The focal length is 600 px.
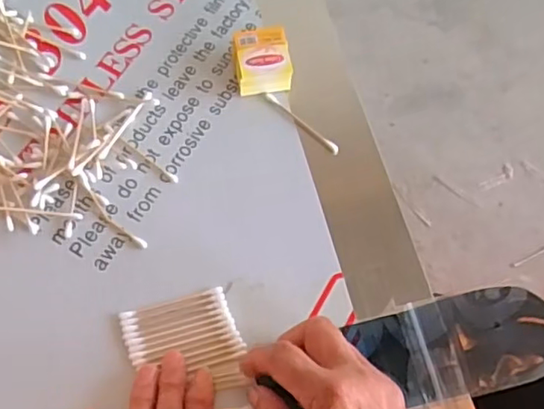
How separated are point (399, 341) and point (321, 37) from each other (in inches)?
9.93

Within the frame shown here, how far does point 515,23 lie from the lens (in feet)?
3.585

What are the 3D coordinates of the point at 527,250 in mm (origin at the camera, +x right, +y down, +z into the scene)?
(388, 69, 921)

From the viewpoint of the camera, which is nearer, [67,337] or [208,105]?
[67,337]

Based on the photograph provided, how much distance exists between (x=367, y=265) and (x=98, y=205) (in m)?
0.198

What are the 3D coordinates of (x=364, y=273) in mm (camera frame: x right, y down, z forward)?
(65, 48, 421)

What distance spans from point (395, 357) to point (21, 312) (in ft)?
0.831

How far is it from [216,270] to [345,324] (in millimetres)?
96

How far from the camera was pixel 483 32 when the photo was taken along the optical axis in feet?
3.570

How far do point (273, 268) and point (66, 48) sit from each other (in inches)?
9.69

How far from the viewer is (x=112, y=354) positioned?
389 millimetres

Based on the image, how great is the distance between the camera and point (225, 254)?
1.381 ft

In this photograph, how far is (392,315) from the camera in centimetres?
41.0

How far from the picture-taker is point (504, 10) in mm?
1105

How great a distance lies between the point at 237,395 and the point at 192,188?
151mm

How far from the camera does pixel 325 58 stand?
1.600 feet

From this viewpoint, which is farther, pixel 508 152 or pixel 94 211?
pixel 508 152

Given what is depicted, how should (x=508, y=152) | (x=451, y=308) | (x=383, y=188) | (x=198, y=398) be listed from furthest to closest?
(x=508, y=152) → (x=383, y=188) → (x=451, y=308) → (x=198, y=398)

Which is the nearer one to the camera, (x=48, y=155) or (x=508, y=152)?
(x=48, y=155)

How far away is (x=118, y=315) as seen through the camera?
0.398 metres

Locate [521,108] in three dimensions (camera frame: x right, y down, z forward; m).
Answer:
(0.420, -0.162, 1.025)

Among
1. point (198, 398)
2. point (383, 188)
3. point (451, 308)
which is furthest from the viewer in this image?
point (383, 188)

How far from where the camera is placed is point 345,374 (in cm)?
33.1
